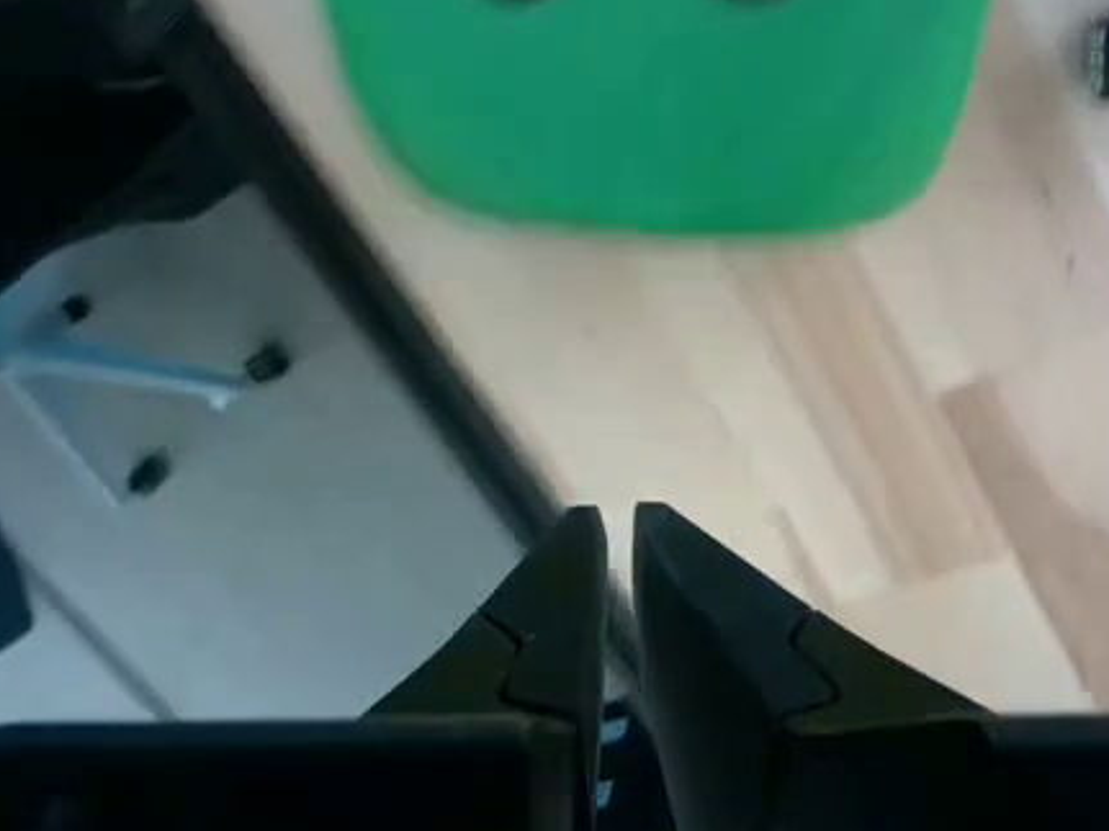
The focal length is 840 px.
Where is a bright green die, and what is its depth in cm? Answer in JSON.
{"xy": [634, 91], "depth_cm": 17.0}
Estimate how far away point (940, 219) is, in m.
0.167
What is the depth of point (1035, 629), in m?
0.206
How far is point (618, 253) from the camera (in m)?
0.189
